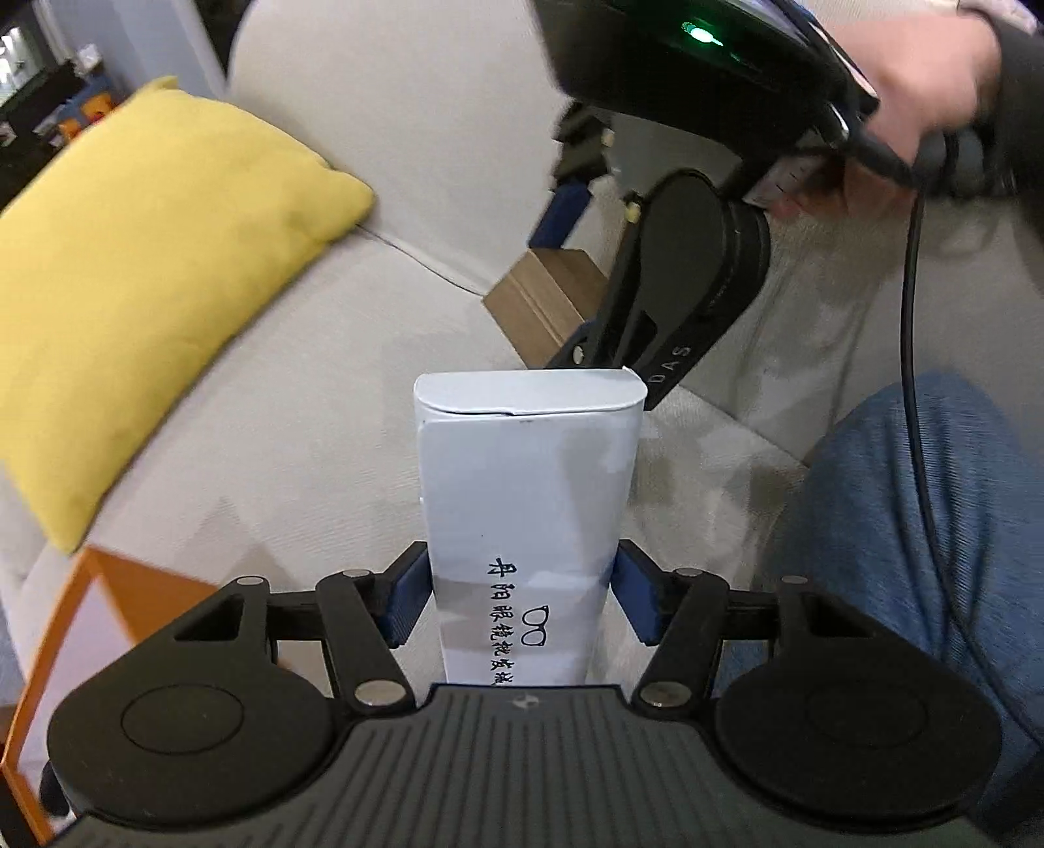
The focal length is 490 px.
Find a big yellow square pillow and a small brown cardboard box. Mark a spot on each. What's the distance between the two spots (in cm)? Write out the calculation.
Big yellow square pillow: at (157, 233), depth ~ 30.8 cm
Small brown cardboard box: at (552, 289), depth ~ 23.6 cm
Offset across the image ~ 35.0 cm
Depth offset = 30.8 - 23.6 = 7.2 cm
Straight-line distance = sqrt(offset across the image**2 + depth offset**2) = sqrt(35.0**2 + 7.2**2) = 35.7 cm
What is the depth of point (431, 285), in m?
0.385
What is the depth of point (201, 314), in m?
0.335
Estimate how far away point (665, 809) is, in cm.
4.0
